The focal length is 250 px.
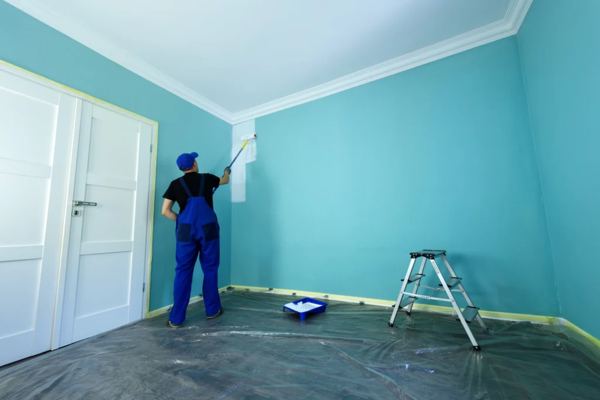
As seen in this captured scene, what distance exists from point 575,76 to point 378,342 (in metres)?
2.09

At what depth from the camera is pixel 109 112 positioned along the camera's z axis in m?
2.28

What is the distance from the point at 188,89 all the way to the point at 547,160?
11.8 feet

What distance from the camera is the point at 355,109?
2906 millimetres

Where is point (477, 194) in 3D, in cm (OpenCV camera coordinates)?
(158, -5, 224)

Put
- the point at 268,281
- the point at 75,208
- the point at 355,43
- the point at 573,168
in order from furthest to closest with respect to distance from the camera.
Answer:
the point at 268,281
the point at 355,43
the point at 75,208
the point at 573,168

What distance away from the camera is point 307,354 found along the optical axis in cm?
162

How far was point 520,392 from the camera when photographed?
1179 millimetres

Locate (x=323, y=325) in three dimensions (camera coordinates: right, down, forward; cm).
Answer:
(20, 105, 209)

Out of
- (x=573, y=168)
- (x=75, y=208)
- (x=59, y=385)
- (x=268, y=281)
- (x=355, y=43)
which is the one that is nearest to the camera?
(x=59, y=385)

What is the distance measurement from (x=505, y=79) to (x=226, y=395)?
3.14 metres

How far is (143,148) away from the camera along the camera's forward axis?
8.27 feet

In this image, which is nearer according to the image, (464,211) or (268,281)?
(464,211)

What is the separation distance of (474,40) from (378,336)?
2.75m

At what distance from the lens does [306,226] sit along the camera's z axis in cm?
307

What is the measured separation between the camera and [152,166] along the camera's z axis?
2.59 metres

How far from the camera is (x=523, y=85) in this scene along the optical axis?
85.5 inches

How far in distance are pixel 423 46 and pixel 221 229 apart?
123 inches

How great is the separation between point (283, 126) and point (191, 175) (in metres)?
1.52

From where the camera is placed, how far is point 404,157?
8.48 ft

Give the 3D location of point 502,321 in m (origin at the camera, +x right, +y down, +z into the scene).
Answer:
(1.64, 0.98, 2.04)

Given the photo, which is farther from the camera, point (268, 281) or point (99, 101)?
point (268, 281)

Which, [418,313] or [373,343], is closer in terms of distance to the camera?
[373,343]
